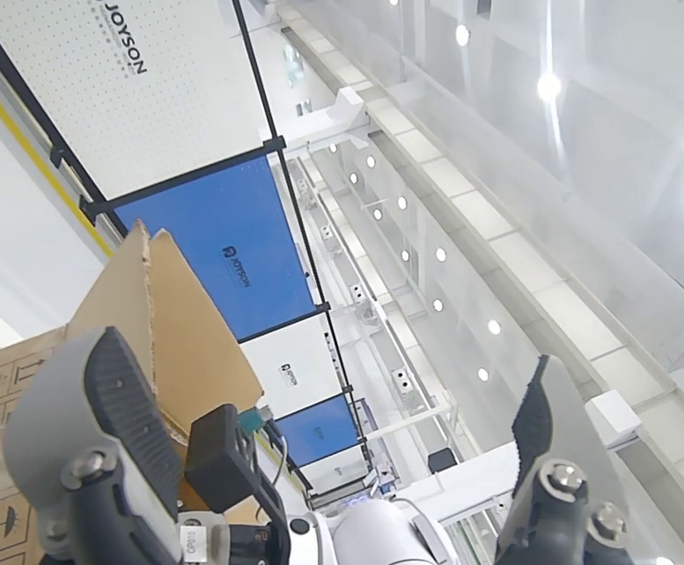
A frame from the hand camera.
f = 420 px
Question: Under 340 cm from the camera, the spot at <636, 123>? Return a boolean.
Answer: False

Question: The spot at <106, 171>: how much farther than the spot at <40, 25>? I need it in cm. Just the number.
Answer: 47

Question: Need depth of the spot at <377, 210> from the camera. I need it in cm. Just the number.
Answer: 934

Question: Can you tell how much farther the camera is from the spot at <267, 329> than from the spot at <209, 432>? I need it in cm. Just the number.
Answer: 319

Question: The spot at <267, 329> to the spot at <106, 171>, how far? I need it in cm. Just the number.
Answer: 165

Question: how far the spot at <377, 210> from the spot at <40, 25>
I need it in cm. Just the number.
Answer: 782

